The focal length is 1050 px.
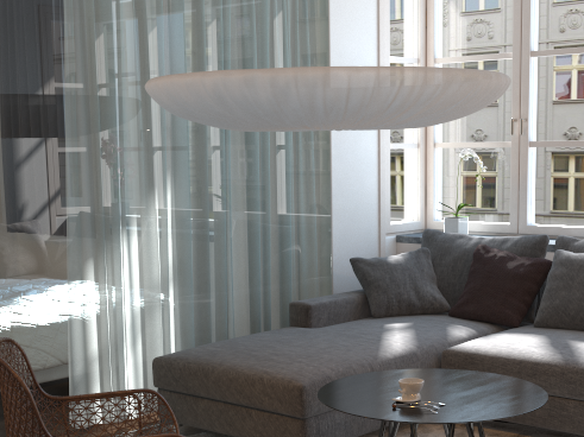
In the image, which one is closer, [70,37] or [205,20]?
[70,37]

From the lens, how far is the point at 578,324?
17.1 ft

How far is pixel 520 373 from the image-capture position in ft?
15.5

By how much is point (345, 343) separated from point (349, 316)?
0.77 m

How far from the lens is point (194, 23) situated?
5361 mm

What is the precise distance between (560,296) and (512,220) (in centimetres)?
121

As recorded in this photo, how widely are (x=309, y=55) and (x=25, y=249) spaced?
2.13 m

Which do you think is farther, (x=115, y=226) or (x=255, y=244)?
(x=255, y=244)

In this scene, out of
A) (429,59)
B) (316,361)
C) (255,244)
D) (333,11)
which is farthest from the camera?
(429,59)

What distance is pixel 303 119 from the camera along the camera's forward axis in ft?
12.6

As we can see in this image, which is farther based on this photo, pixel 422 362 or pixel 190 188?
pixel 190 188

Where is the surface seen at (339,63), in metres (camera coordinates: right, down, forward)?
(0.28, -0.89, 6.20)

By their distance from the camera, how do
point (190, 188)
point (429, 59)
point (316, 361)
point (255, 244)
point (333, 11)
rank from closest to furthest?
point (316, 361) < point (190, 188) < point (255, 244) < point (333, 11) < point (429, 59)

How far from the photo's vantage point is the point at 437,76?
3.72 meters

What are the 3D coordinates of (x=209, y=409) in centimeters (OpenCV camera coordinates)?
(-37, 86, 472)

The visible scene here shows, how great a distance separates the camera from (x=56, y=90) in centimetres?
477

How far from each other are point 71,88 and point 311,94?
1566mm

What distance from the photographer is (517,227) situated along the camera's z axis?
6.44m

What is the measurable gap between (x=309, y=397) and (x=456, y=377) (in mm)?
637

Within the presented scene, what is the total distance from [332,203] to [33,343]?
2.14 meters

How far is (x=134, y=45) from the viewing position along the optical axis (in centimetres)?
509

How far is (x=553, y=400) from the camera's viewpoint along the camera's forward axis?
15.2ft

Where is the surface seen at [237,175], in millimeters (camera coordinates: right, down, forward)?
(-288, -225, 5613)
